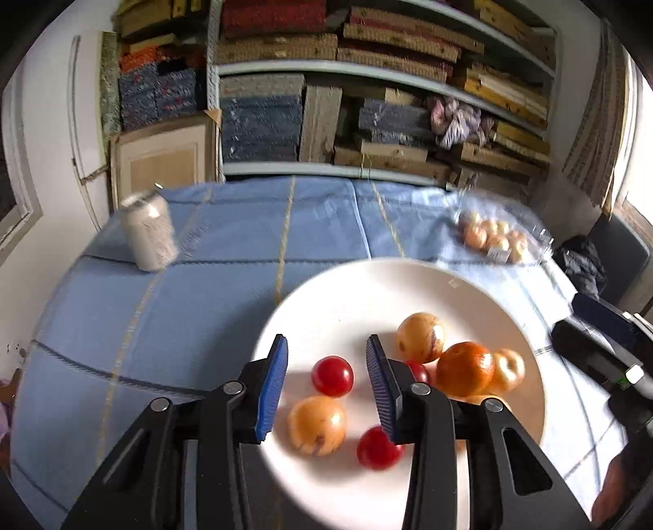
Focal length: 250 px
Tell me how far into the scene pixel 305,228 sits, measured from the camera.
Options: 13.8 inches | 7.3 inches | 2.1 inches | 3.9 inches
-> 13.8 inches
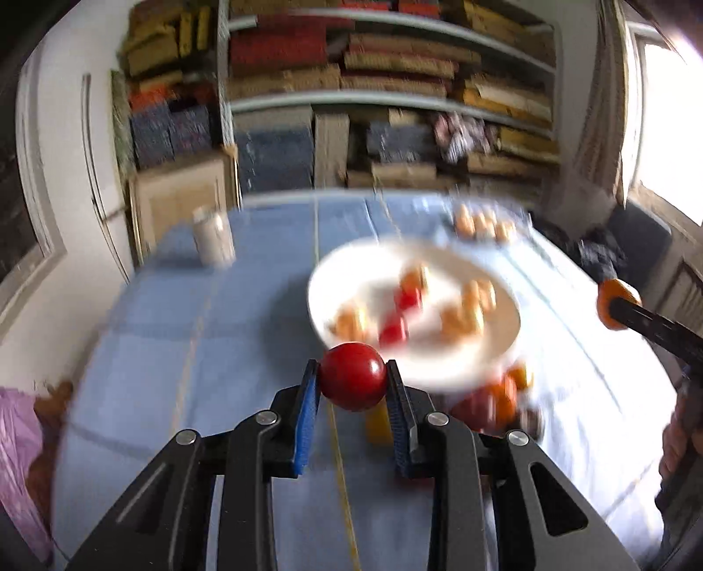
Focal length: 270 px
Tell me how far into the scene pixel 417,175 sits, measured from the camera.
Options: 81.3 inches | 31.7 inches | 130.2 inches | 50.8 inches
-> 50.8 inches
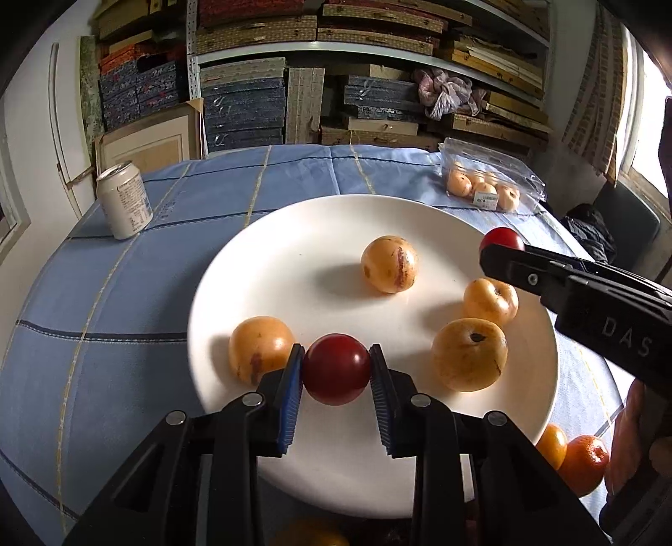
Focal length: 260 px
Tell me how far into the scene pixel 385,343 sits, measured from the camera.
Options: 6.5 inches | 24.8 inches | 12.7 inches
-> 6.5 inches
